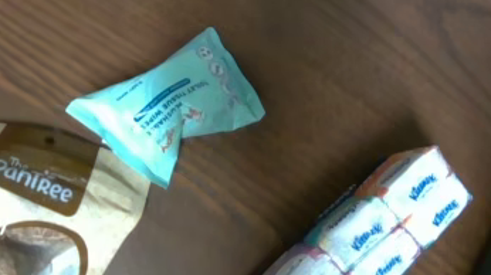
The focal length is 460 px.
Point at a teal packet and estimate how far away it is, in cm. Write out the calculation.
Location: (192, 99)
Opposite edges: (112, 148), (236, 66)
Size in the image = sqrt((236 - 112)^2 + (148 - 66)^2) = 149 px
Physical size ≈ 11.5 cm
Distance = focal length * physical size / size in the image = 460 * 11.5 / 149 = 35.5 cm
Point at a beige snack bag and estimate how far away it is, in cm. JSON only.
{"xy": [44, 193], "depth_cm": 31.1}
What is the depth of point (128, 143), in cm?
32.2
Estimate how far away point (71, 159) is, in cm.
33.3
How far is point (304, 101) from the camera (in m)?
0.39
